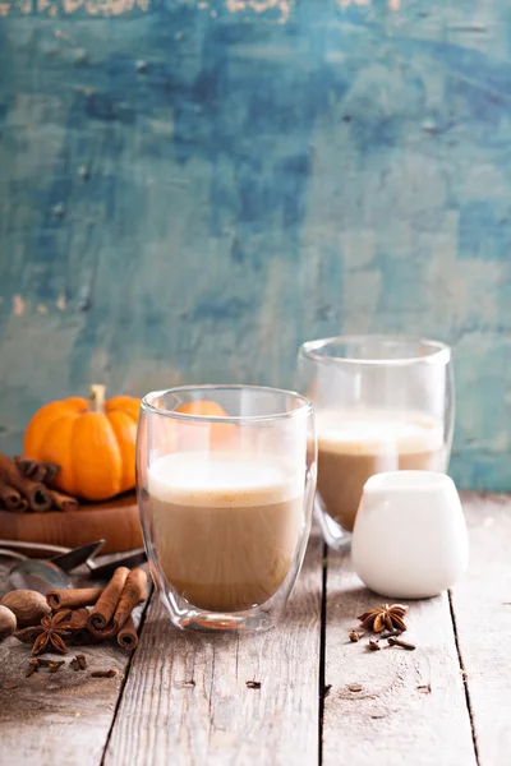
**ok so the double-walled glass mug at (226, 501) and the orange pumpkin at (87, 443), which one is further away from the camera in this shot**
orange pumpkin

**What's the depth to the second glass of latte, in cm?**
91.3

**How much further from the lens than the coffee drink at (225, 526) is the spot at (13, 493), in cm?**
14.7

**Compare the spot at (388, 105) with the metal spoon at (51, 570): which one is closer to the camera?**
metal spoon at (51, 570)

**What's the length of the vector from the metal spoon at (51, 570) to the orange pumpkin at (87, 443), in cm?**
11.0

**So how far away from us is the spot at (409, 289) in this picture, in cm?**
105.0

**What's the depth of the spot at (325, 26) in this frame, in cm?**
102.3

